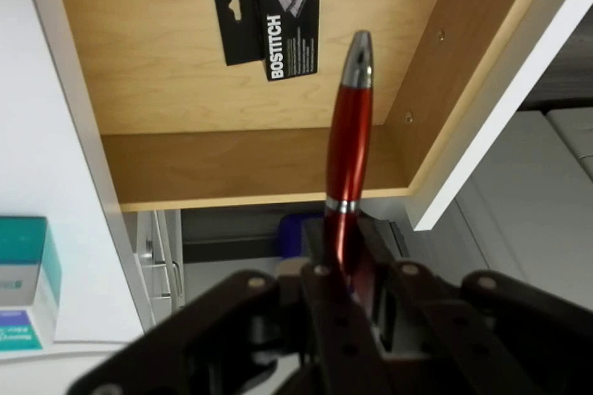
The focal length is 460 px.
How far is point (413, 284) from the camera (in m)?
0.121
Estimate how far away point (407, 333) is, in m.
0.111
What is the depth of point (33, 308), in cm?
25.5
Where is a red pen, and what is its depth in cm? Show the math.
Location: (348, 141)
Edge pixels: (328, 156), (366, 159)
Span in the image = √((366 − 328)² + (159 − 156)²) = 38 px
Actual span ≈ 1.1 cm
Distance = focal length × actual span ÷ span in the image = 460 × 1.1 ÷ 38 = 13.3 cm
